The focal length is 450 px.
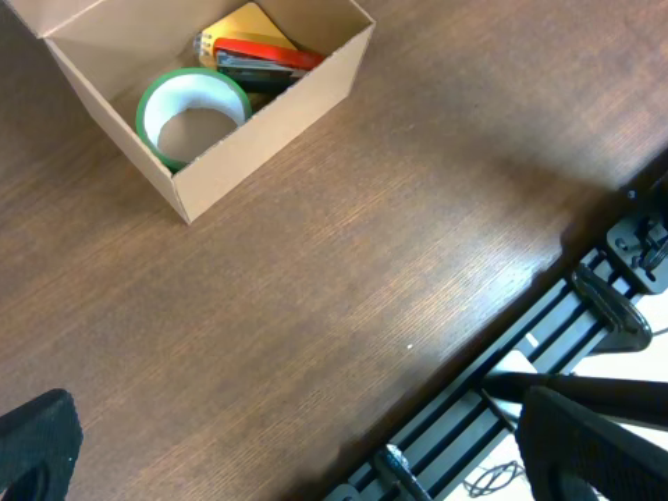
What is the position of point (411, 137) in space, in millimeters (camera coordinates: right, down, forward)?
(72, -107, 432)

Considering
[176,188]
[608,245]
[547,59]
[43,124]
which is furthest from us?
[547,59]

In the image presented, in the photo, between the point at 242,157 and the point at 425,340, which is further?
the point at 425,340

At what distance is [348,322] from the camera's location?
0.381m

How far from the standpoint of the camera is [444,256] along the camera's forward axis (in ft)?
1.345

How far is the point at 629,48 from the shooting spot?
0.504 metres

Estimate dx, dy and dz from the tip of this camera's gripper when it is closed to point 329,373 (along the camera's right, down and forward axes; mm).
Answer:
(3, 66, 273)

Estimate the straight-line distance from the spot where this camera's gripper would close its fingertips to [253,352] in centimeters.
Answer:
27.6

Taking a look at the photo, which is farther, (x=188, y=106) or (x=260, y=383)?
(x=188, y=106)

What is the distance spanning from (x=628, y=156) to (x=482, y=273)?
208mm

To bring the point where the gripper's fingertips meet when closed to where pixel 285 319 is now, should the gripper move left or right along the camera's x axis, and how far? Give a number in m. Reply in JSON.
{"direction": "left", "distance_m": 0.033}

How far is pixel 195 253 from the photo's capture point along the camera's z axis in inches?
14.55

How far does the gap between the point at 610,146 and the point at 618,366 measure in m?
0.216

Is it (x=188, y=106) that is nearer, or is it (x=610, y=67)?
(x=188, y=106)

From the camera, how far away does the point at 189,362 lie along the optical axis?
13.78 inches

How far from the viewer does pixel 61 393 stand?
0.087 metres

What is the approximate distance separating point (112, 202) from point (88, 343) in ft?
0.380

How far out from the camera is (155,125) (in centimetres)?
36.6

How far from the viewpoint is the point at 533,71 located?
474 mm

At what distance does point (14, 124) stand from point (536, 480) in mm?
443

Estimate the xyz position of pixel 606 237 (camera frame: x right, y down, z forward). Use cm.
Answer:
(23.9, -1.2, 41.2)

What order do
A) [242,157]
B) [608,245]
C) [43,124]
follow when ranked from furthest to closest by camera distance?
[608,245]
[43,124]
[242,157]

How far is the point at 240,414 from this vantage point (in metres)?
0.349

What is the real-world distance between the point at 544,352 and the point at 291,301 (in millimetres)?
216

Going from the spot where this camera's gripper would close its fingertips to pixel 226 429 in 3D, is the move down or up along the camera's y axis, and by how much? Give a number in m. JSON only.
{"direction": "down", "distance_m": 0.105}

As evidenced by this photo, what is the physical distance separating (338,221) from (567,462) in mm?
325

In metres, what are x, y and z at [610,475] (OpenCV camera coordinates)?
(0.042, 0.035, 0.072)
